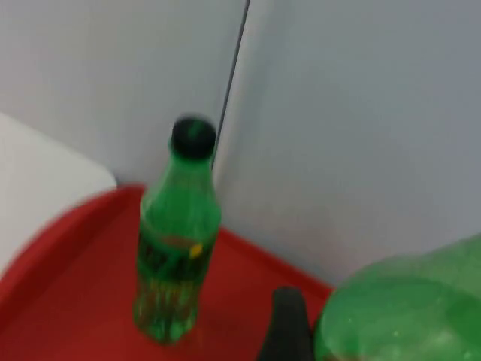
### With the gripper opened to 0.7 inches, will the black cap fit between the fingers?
No

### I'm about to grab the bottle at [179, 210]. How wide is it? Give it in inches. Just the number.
2.3

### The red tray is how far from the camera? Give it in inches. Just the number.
18.7

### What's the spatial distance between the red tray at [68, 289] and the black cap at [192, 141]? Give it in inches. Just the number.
10.5

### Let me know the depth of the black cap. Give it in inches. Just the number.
11.7

